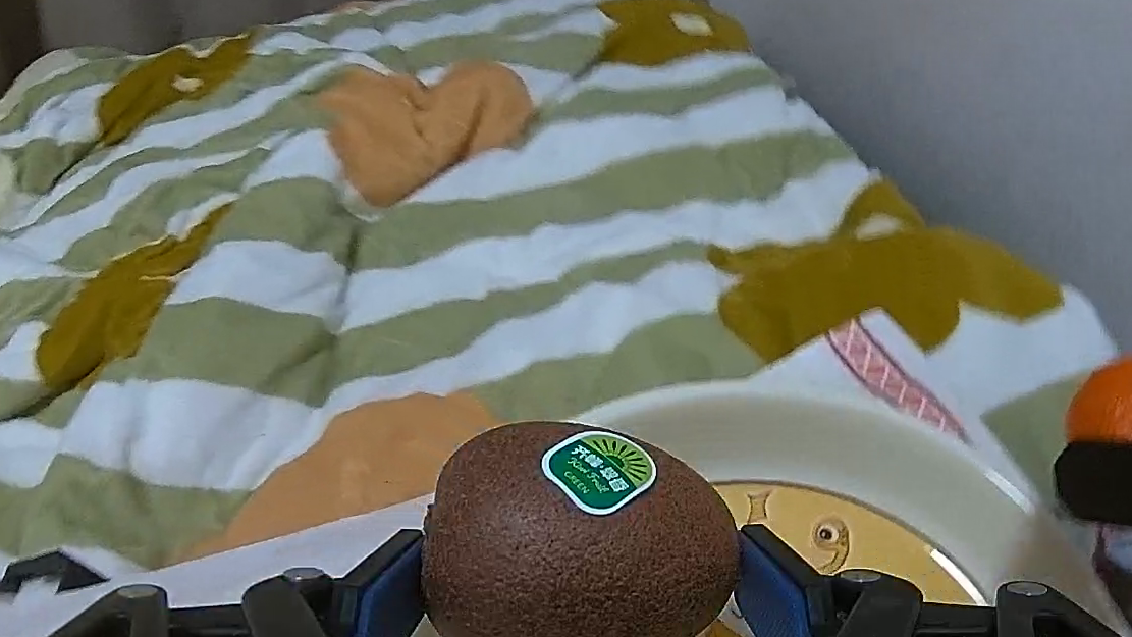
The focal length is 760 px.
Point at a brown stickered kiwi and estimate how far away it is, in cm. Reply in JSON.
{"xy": [541, 587], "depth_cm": 12.3}
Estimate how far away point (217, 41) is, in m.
0.95
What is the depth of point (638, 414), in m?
0.22
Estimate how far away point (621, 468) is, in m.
0.14
